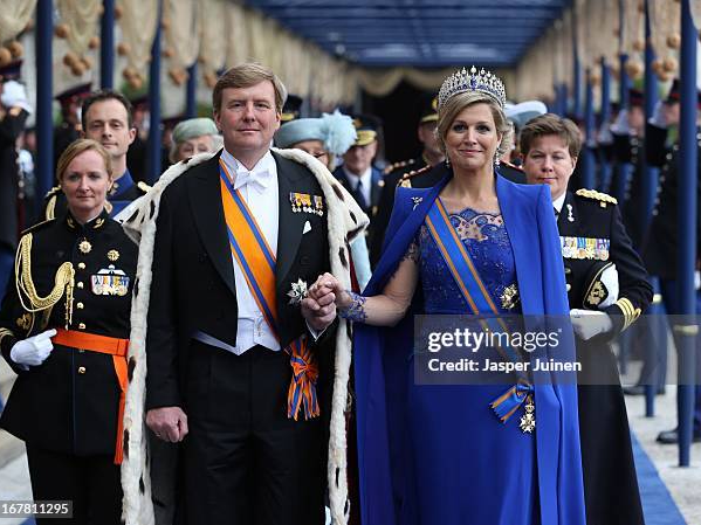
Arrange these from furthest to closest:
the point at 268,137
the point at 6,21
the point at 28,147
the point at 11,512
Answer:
the point at 28,147 → the point at 6,21 → the point at 11,512 → the point at 268,137

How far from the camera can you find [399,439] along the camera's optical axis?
8.66 meters

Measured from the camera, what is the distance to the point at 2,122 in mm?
15867

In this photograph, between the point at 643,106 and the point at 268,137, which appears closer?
the point at 268,137

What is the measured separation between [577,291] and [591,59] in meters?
23.3

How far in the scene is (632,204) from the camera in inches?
851

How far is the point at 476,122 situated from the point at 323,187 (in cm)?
60

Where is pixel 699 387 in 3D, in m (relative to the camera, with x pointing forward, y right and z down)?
(16.52, 2.03, 0.73)

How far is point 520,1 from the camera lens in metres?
40.0

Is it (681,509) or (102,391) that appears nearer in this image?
(102,391)

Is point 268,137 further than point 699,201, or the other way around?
point 699,201

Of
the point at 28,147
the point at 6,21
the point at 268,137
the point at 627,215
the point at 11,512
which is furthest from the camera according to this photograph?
the point at 28,147

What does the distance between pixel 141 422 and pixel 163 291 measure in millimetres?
386

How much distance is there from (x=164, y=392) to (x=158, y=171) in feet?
51.3

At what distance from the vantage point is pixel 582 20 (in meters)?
34.4

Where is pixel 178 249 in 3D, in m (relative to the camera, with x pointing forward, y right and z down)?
(8.09, -0.49, -0.04)

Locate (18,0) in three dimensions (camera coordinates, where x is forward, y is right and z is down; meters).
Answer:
(15.47, -1.82, -1.43)

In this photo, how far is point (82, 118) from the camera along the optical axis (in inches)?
439

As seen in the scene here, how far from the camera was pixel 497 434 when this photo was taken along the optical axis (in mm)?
7906

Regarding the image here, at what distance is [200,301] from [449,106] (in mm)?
906

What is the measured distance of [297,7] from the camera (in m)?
42.4

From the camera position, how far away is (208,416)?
25.8 feet

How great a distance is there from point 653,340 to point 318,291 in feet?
35.4
